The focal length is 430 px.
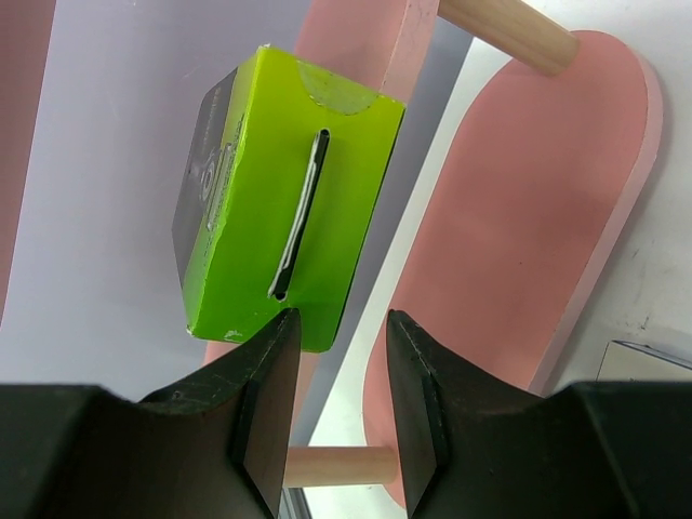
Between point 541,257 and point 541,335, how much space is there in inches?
2.01

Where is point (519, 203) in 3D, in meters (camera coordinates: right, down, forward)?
(0.127, -0.039, 0.306)

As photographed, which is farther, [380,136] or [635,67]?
[635,67]

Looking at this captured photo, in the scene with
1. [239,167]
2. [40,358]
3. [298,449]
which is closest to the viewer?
[239,167]

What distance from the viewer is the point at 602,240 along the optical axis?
0.253 meters

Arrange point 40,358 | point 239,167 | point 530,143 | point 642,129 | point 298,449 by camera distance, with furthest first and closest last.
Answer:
point 40,358, point 298,449, point 530,143, point 642,129, point 239,167

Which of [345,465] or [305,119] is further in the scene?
[345,465]

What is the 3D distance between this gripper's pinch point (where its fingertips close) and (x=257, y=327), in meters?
0.028

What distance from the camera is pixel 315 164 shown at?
138 millimetres

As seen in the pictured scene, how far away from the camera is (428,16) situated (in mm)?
169

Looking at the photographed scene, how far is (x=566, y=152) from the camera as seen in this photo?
0.279 metres

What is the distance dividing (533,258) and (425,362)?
8.80 inches

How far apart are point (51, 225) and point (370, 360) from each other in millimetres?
341

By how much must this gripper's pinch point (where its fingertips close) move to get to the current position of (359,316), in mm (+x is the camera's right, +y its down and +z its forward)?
(24, 58, 415)

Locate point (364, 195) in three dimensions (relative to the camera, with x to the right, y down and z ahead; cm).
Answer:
(0.8, -2.2, 15.2)

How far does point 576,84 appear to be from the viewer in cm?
28.2

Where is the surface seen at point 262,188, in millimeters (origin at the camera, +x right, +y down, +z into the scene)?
(-27, -23, 141)

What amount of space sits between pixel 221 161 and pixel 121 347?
0.401m

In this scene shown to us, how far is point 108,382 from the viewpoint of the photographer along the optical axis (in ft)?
1.609

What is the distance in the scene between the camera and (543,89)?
306 mm

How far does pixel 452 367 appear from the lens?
9.0 centimetres

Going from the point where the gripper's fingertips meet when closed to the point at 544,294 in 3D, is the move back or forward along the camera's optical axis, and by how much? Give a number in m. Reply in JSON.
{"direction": "forward", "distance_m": 0.124}

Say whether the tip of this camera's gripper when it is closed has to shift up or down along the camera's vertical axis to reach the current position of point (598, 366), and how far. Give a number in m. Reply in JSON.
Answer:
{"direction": "down", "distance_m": 0.048}

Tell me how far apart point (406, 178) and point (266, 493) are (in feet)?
1.544

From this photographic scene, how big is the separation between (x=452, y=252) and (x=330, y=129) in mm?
240

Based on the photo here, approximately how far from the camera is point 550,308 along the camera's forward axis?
26.8cm

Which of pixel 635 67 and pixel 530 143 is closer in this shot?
pixel 635 67
